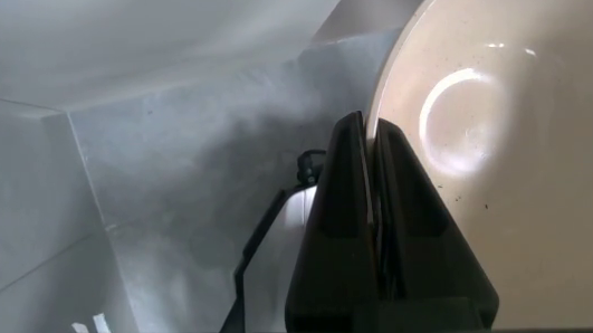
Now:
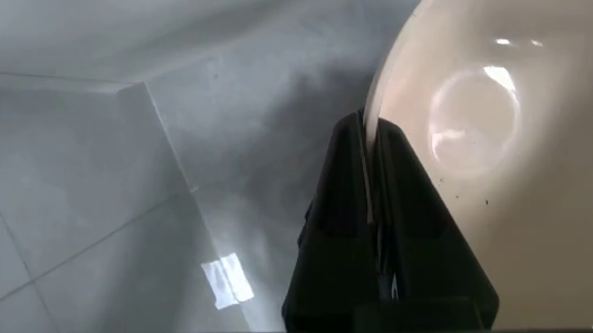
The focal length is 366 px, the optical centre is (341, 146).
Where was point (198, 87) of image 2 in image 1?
[129, 121]
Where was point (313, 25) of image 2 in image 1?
[253, 74]
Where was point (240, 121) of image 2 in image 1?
[171, 158]
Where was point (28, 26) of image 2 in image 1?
[13, 51]
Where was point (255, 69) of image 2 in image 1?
[192, 109]
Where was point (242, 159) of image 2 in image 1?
[169, 197]
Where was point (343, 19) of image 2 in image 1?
[282, 72]
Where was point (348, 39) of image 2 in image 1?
[285, 90]
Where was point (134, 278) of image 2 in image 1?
[48, 325]
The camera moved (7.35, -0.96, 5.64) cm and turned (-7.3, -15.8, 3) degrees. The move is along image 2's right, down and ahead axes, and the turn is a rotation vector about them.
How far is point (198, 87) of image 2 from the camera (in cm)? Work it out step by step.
Match in image 1: (129, 121)
Lens distortion: small
Without the rotation = (129, 121) rotated by (7.3, 15.8, -3) degrees = (244, 86)
Shift in x = 244 - 198 = 46 px
Pixels from centre = 244 - 341 = -97 px
Depth = (focal length · move right - pixels from centre · move ahead) / shift = (366 · 7.35 - (-97) · 5.64) / 46 = (2690.1 - (-547.08)) / 46 = 3237.18 / 46 = 70.4 cm
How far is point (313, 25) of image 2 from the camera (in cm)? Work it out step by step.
Match in image 1: (253, 74)
Lens distortion: small
Without the rotation = (253, 74) rotated by (7.3, 15.8, -3) degrees = (350, 29)
Shift in x = 350 - 313 = 37 px
Pixels from centre = 350 - 341 = 9 px
Depth = (focal length · move right - pixels from centre · move ahead) / shift = (366 · 7.35 - 9 · 5.64) / 37 = (2690.1 - 50.76) / 37 = 2639.34 / 37 = 71.3 cm
